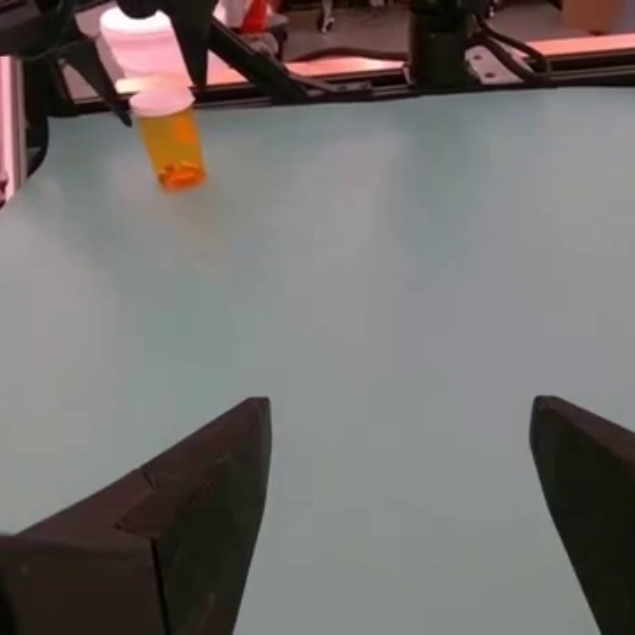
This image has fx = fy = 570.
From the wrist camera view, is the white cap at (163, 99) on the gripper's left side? yes
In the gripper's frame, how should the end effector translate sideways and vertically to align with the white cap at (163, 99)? 5.6 in left, 2.4 in up
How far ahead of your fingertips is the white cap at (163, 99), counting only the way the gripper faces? approx. 13.4 in
